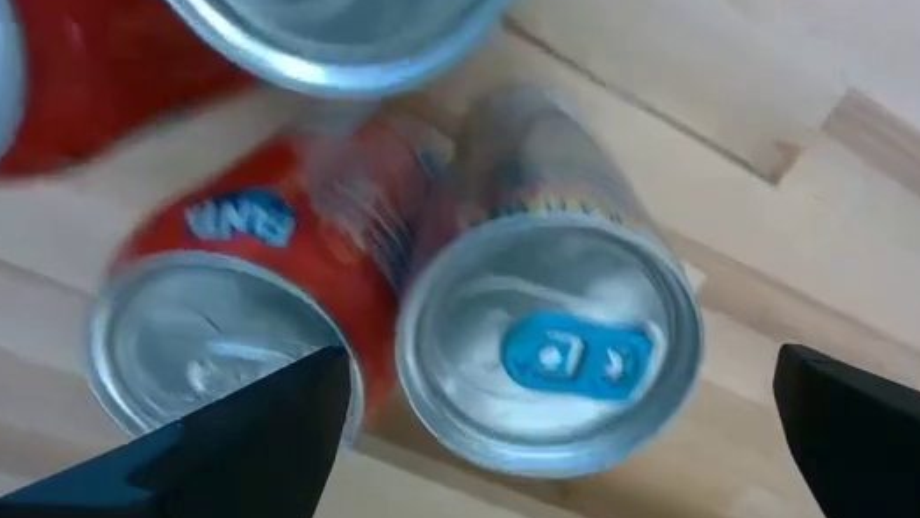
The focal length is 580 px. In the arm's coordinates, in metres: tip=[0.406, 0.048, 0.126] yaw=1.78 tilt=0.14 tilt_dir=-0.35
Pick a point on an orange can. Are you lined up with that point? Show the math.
Orange can: pixel (223, 325)
Going straight down, the gripper lands at: (572, 381)
Gap right in the image ≈ -0.064 m
Gap up in the image ≈ 0.012 m
Image right, in the arm's axes = (cos(yaw), sin(yaw)) = (cos(1.78), sin(1.78)) = (-0.208, 0.978)
Image up, in the arm's axes = (-sin(yaw), cos(yaw)) = (-0.978, -0.208)
Move = gap right × image right + gap up × image up = -0.064 × (-0.208, 0.978) + 0.012 × (-0.978, -0.208) = (0.002, -0.065) m
Goal = tip + move = (0.406, 0.048) + (0.002, -0.065) = (0.408, -0.017) m
Length of the move = √(0.002² + (-0.065)²) = 0.065 m
Lined up (within 0.02 m)? 0.065 ≥ 0.02, so no
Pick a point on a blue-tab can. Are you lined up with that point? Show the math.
Blue-tab can: pixel (548, 346)
Going straight down, the gripper lands at: (572, 381)
Gap right in the image ≈ -0.004 m
Gap up in the image ≈ 0.013 m
Image right, in the arm's axes = (cos(yaw), sin(yaw)) = (cos(1.78), sin(1.78)) = (-0.208, 0.978)
Image up, in the arm's axes = (-sin(yaw), cos(yaw)) = (-0.978, -0.208)
Move = gap right × image right + gap up × image up = -0.004 × (-0.208, 0.978) + 0.013 × (-0.978, -0.208) = (-0.012, -0.007) m
Goal = tip + move = (0.406, 0.048) + (-0.012, -0.007) = (0.394, 0.041) m
Length of the move = √((-0.012)² + (-0.007)²) = 0.014 m
Lined up (within 0.02 m)? 0.014 < 0.02, so yes
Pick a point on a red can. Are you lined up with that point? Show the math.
Red can: pixel (118, 55)
Going straight down, the gripper lands at: (572, 381)
Gap right in the image ≈ -0.082 m
Gap up in the image ≈ 0.056 m
Image right, in the arm's axes = (cos(yaw), sin(yaw)) = (cos(1.78), sin(1.78)) = (-0.208, 0.978)
Image up, in the arm's axes = (-sin(yaw), cos(yaw)) = (-0.978, -0.208)
Move = gap right × image right + gap up × image up = -0.082 × (-0.208, 0.978) + 0.056 × (-0.978, -0.208) = (-0.038, -0.092) m
Goal = tip + move = (0.406, 0.048) + (-0.038, -0.092) = (0.368, -0.044) m
Length of the move = √((-0.038)² + (-0.092)²) = 0.100 m
Lined up (within 0.02 m)? 0.100 ≥ 0.02, so no
